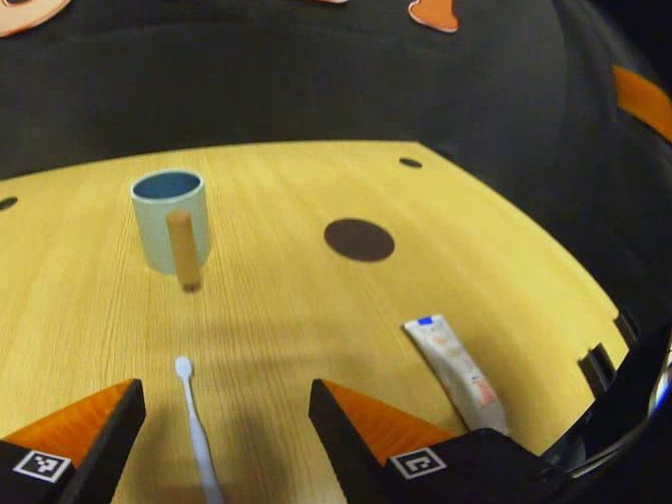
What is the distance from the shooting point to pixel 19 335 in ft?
0.581

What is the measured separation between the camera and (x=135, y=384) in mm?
116

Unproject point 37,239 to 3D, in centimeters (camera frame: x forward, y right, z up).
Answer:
(28.4, -38.5, 1.9)

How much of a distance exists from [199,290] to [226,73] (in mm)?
530

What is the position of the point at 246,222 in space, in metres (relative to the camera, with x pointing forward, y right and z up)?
(0.399, -0.114, 0.043)

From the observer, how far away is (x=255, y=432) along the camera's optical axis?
0.190 m

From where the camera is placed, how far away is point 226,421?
0.628 feet

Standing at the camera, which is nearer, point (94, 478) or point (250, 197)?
point (94, 478)

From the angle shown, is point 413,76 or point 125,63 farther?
point 413,76

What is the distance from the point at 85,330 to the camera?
0.213 metres

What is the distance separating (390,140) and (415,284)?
594mm

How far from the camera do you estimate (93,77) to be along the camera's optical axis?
0.406m

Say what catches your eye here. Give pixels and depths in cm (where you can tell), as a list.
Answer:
- mug (169, 222)
- coaster (359, 239): 41.1 cm
- worktop (34, 303): 21.1 cm
- toothbrush (204, 453): 16.3 cm

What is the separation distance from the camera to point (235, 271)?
32.3cm

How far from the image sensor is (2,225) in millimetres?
284

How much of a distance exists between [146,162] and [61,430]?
1.958 feet

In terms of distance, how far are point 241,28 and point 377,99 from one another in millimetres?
371

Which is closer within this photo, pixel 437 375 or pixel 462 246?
pixel 437 375
